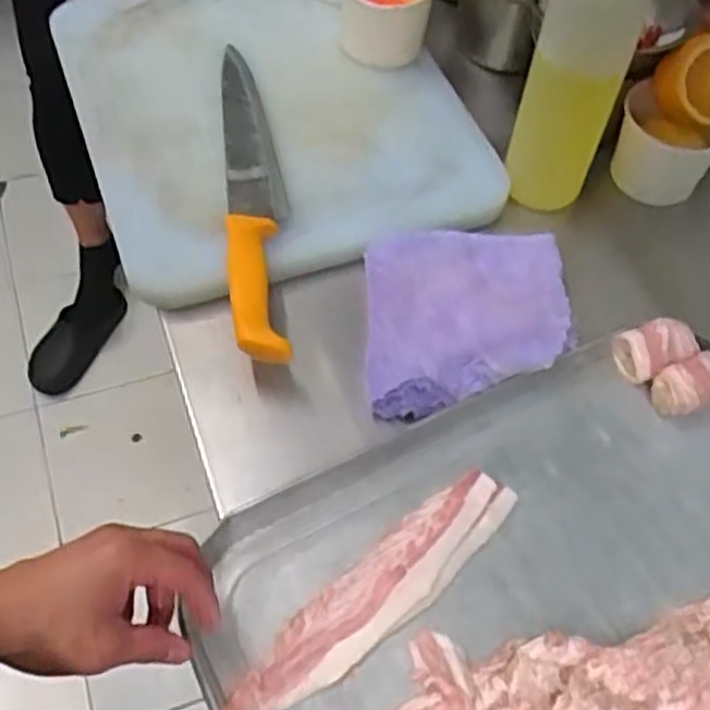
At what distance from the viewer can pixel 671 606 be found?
548 millimetres

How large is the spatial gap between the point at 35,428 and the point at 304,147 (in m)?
1.013

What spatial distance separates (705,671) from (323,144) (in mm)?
506

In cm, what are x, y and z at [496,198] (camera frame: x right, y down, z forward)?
(12.5, -13.9, 72.8)

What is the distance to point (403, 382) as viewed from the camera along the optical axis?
1.970 ft

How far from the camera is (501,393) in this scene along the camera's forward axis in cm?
61.4

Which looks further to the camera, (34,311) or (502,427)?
(34,311)

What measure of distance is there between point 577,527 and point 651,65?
41.3cm

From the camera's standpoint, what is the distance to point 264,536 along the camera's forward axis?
56.6 centimetres

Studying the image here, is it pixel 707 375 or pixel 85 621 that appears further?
pixel 707 375

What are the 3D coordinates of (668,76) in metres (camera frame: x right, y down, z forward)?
(0.268, -0.238, 0.698)

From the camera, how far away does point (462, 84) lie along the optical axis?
3.059ft

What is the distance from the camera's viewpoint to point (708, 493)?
0.602m

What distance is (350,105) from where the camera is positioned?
0.757m

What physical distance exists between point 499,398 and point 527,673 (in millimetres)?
195

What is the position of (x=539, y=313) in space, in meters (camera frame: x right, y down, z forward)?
(0.144, -0.033, 0.642)

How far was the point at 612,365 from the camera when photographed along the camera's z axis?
654 millimetres

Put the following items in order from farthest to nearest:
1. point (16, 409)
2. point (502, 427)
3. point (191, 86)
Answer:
point (16, 409) → point (191, 86) → point (502, 427)

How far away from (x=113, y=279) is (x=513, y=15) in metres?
1.003

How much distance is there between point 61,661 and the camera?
423 mm

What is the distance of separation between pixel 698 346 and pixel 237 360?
13.91 inches

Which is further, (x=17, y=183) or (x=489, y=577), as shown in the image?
(x=17, y=183)

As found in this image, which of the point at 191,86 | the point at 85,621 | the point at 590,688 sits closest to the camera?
the point at 85,621
